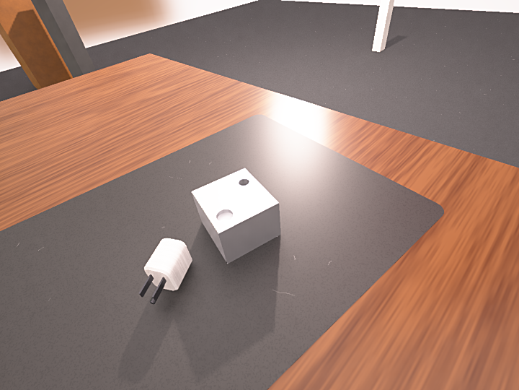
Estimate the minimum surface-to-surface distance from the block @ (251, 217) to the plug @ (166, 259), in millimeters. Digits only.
28
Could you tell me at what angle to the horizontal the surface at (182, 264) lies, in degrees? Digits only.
90
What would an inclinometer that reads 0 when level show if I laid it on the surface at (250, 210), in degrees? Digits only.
0
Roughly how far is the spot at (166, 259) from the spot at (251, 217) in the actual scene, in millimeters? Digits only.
83
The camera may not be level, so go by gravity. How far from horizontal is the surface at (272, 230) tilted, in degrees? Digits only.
90
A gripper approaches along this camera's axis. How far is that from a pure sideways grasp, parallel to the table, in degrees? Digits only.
43
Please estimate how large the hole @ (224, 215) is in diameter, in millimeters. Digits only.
16
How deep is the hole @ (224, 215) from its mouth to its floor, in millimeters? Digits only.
4
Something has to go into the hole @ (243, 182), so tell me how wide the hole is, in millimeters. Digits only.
11
